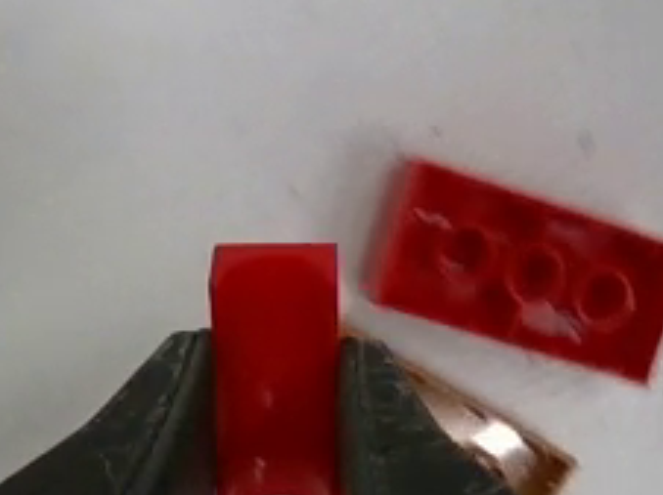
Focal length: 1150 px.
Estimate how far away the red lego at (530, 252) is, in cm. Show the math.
Physical span ≈ 3.0 cm
Opposite edges: (502, 338), (547, 202)
Apparent span = √((547 − 502)² + (338 − 202)²) = 143 px
Depth = focal length × physical span / apparent span = 1150 × 3.0 / 143 = 24.1 cm
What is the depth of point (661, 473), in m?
0.273
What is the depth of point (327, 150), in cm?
25.1
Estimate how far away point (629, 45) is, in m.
0.261
